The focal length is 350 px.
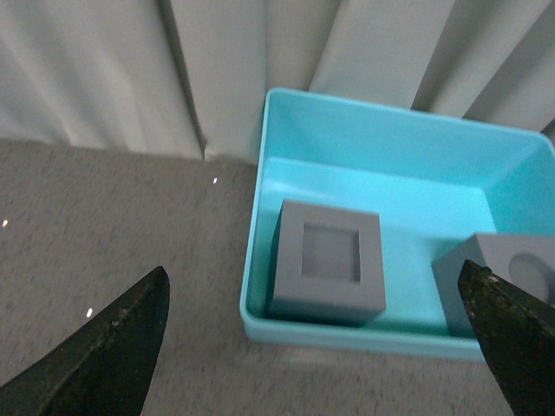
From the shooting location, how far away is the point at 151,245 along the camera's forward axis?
1.165 ft

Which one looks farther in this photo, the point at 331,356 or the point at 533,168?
the point at 533,168

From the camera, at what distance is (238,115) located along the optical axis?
342 millimetres

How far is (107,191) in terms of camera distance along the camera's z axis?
38.1 cm

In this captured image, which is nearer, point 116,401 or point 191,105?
point 116,401

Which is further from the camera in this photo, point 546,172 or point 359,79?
point 546,172

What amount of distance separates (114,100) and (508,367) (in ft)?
1.275

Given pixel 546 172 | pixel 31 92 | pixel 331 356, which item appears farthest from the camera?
pixel 546 172

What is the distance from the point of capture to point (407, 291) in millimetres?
367

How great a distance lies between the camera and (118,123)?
1.260 feet

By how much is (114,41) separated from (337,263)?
27.2 cm

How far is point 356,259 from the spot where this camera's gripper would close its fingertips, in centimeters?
19.9

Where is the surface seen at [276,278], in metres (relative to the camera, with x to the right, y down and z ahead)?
(-0.001, 0.050, 0.267)

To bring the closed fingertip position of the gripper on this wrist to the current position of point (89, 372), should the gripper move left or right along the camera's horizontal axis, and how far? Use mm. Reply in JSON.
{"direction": "left", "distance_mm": 45}

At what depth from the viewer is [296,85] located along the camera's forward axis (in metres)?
0.350

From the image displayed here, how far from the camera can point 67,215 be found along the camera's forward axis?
0.359 meters

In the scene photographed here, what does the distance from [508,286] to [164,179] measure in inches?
14.59

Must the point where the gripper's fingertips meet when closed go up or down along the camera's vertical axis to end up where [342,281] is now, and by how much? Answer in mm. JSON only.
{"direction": "down", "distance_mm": 36}

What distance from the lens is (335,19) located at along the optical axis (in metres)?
0.292

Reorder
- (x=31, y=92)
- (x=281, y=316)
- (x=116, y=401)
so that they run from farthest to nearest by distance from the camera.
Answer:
(x=31, y=92) > (x=281, y=316) > (x=116, y=401)

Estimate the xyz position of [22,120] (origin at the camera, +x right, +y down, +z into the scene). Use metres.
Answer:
(-0.279, -0.102, 0.376)

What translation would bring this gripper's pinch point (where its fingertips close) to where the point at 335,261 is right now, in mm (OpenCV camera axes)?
(39, 22, 189)

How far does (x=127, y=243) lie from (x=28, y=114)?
180 mm

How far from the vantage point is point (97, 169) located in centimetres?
39.4

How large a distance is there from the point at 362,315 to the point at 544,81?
0.299m

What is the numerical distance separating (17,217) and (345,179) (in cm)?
36.3

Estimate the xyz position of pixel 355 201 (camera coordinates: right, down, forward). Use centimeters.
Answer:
(9.6, -1.4, 41.9)
